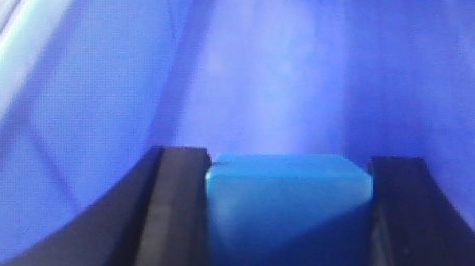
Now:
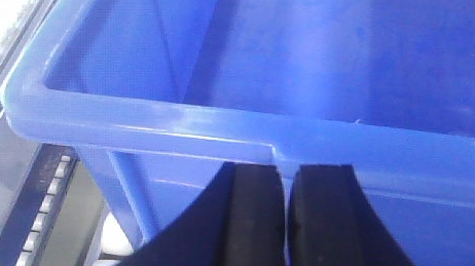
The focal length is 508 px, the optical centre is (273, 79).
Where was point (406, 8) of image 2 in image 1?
[387, 102]
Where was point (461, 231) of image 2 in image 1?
out of view
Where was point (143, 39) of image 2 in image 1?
[31, 228]
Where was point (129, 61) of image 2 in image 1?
out of view
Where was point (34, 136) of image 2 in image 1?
out of view
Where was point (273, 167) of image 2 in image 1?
on the gripper
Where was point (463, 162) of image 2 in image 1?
out of view
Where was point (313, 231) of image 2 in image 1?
on the gripper
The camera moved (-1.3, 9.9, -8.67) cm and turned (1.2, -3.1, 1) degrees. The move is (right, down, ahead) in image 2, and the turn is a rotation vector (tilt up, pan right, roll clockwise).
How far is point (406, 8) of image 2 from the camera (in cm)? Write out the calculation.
Match in image 1: (387, 102)
Lens distortion: small
With the camera's turn undone = (387, 102) rotated by (-1.2, 3.1, -1) degrees = (417, 111)
Shift in y = 111 - 8 = 103 px
Pixels from centre = 111 - 79 = 32 px
Depth = (focal length × move down - pixels from centre × move ahead) / shift = (508 × 9.9 - 32 × (-8.67)) / 103 = (5029.2 - (-277.44)) / 103 = 5306.64 / 103 = 51.5 cm
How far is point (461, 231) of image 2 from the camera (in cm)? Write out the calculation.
Match in image 1: out of view, so can't triangulate
Depth by eye ≈ 25.1 cm
